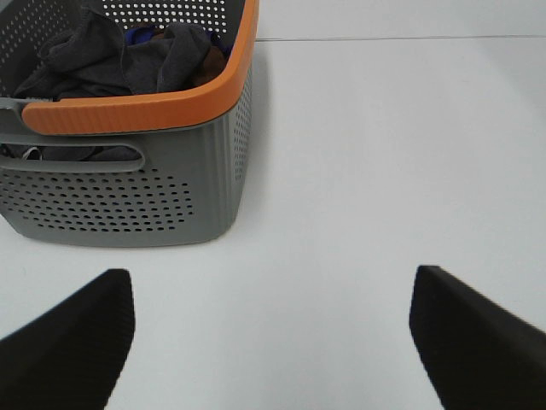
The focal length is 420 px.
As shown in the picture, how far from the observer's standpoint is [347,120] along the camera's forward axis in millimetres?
566

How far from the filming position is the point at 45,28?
51.5 centimetres

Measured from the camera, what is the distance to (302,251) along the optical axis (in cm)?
42.7

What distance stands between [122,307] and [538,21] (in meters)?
0.887

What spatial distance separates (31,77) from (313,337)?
40.7 cm

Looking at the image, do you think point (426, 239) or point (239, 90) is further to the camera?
point (426, 239)

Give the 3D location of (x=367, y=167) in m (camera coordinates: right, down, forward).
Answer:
(0.115, -0.022, 0.507)

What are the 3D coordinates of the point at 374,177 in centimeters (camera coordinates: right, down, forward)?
(12.2, -1.1, 49.6)

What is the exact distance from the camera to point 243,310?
0.385 m

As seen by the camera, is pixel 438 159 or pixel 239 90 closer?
pixel 239 90

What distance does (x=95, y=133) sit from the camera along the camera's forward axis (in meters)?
0.292

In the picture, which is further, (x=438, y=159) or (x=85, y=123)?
(x=438, y=159)

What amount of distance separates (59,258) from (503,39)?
2.410ft

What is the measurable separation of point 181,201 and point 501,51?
1.945ft

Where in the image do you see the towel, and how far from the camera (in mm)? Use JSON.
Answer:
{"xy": [95, 55], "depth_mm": 458}

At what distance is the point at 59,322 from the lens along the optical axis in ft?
0.285

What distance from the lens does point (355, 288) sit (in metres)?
0.400

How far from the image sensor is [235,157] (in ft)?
1.304
